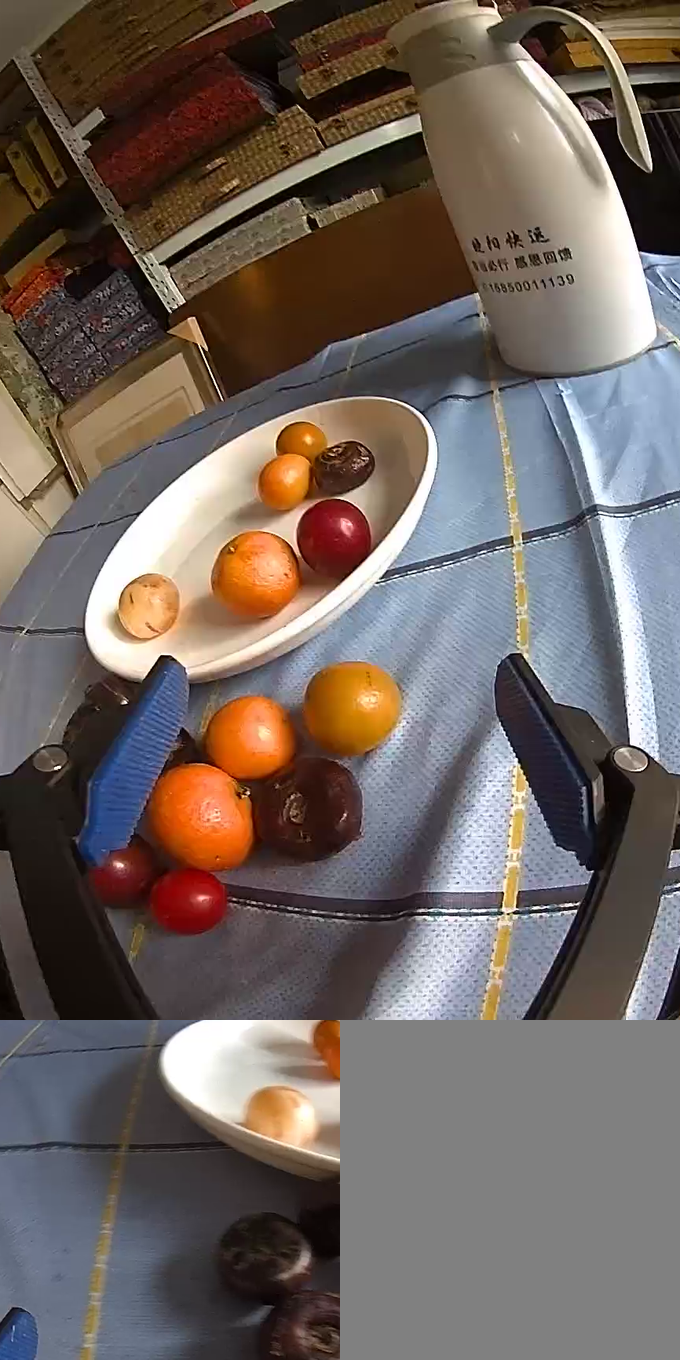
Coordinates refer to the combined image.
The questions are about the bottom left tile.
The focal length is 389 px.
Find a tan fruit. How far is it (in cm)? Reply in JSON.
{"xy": [282, 1114], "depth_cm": 20.2}
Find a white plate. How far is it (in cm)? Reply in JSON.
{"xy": [212, 1067], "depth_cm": 29.2}
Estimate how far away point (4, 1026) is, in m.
0.44
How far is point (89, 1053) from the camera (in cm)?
35.4
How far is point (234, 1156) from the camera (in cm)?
23.6
